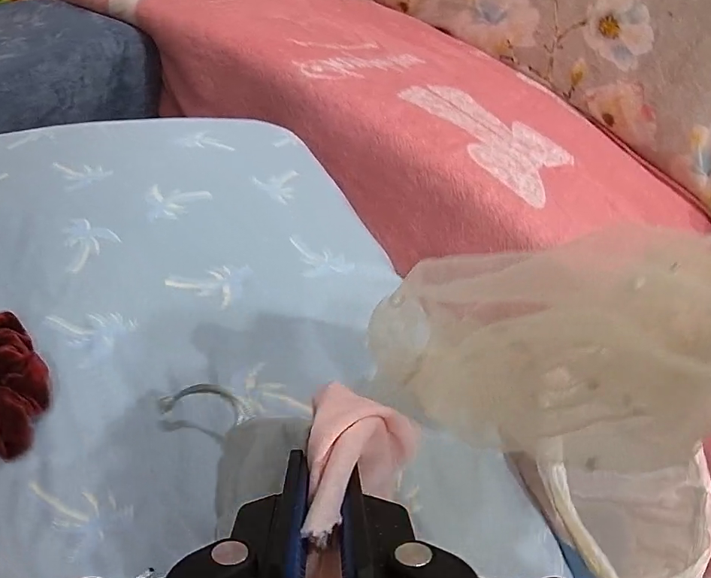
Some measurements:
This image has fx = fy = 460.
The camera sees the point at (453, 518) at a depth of 0.236 m.
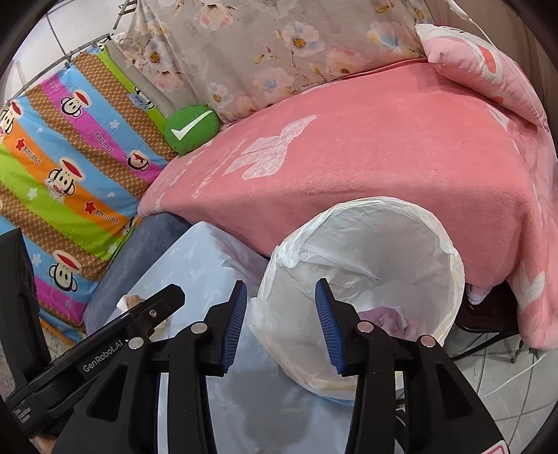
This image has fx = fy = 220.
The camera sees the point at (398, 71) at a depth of 0.496 m.
